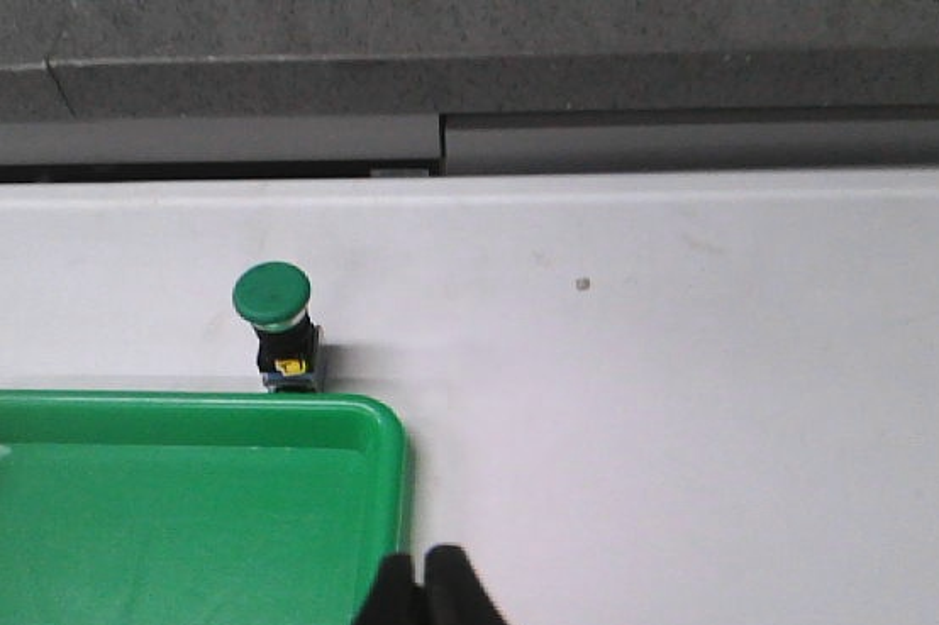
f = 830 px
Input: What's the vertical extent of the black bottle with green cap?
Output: around 77 millimetres
